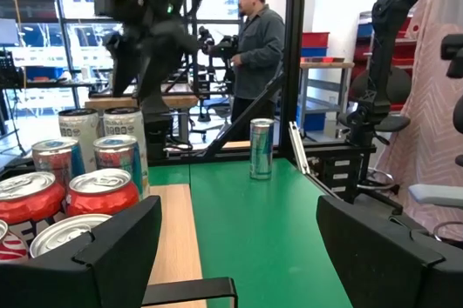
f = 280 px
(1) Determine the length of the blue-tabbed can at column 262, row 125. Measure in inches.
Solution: about 5.8 in
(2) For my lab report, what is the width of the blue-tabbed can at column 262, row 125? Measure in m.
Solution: about 0.052 m
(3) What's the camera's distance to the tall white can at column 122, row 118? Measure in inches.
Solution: about 16.1 in
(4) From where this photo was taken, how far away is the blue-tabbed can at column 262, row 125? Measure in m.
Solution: about 0.651 m
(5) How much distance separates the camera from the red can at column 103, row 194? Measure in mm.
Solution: about 251 mm
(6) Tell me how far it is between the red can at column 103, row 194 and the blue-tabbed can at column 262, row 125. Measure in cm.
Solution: about 46.4 cm
